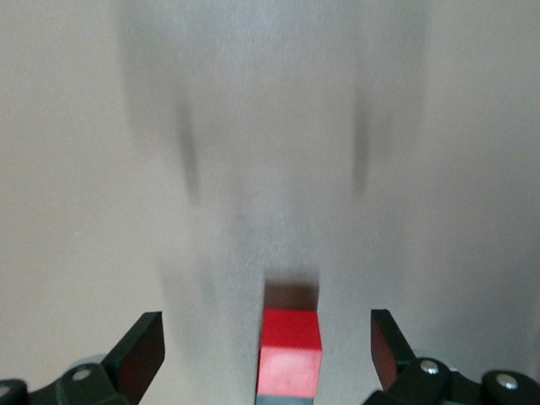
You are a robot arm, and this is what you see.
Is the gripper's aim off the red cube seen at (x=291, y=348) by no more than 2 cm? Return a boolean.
false
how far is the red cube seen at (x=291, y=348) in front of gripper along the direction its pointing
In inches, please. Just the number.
1.1
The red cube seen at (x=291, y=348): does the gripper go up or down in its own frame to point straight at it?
down
